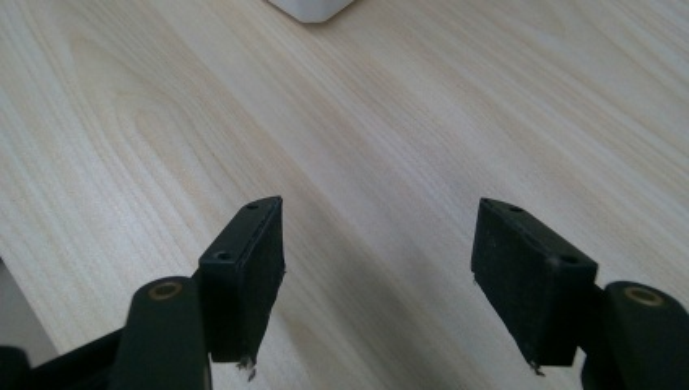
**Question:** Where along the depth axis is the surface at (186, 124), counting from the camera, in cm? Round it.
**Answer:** 15 centimeters

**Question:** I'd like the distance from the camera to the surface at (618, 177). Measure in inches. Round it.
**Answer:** 6 inches

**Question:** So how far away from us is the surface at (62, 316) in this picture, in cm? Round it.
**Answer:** 12 centimeters

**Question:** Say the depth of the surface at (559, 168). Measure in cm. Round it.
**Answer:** 14 centimeters

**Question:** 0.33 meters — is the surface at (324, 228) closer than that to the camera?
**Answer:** yep

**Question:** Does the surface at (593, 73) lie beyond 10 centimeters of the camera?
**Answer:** yep

